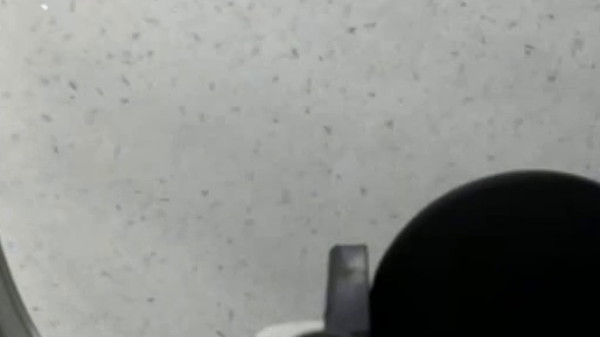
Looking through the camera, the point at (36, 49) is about 0.293 metres away.
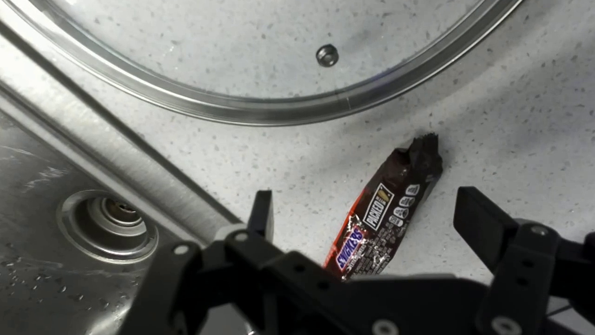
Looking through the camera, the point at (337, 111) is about 0.180 metres away.
